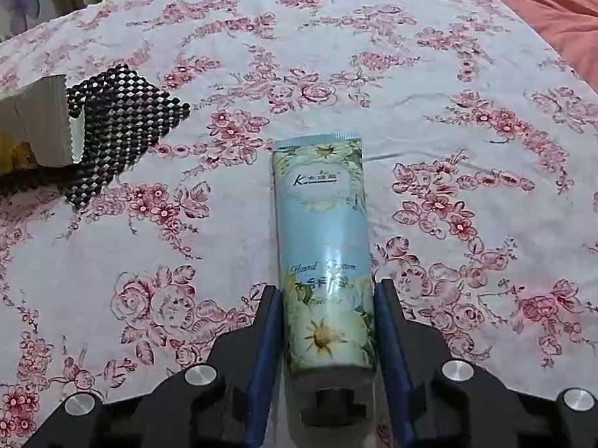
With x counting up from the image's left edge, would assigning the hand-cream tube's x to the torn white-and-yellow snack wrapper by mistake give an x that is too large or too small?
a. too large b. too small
a
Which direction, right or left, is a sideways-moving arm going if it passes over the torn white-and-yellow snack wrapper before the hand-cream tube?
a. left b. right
b
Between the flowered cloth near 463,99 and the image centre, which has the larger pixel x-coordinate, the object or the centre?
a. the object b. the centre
a
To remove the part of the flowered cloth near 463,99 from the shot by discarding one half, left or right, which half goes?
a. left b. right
b
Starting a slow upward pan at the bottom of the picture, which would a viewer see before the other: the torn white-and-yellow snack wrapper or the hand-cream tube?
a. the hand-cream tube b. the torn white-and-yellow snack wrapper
a
